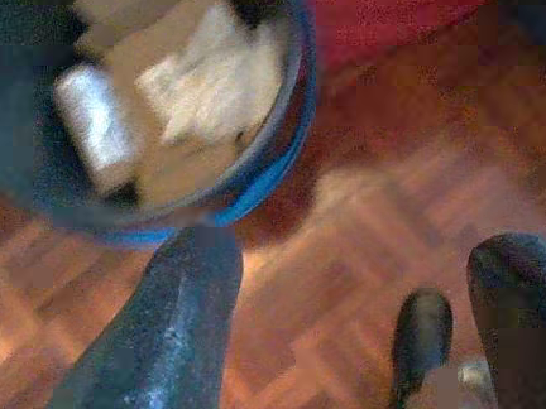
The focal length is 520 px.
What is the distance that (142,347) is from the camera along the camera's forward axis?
63 millimetres

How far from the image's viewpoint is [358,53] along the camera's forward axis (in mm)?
661

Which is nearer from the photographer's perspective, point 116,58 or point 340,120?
point 116,58

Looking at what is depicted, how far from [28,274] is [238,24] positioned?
0.447 metres

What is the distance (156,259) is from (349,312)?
1.946 ft

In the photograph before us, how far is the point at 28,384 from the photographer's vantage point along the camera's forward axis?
2.250 ft

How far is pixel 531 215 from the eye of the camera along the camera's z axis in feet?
2.092

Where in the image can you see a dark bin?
(278, 88)

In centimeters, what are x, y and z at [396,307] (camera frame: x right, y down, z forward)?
(15.9, 13.4, 64.4)

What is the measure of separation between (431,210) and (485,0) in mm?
277

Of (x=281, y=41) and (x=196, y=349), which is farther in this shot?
(x=281, y=41)

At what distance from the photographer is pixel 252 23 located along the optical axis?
48.9 cm

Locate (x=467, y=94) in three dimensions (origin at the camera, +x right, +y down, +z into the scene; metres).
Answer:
(0.262, -0.150, 0.675)

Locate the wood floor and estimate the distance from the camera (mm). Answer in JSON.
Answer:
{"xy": [329, 292], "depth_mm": 657}

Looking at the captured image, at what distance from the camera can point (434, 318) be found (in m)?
0.609

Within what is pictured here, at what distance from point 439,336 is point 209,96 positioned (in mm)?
385

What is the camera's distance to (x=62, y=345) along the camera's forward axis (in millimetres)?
687

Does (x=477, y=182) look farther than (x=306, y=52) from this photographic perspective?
Yes

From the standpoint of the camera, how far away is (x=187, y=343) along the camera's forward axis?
0.065m
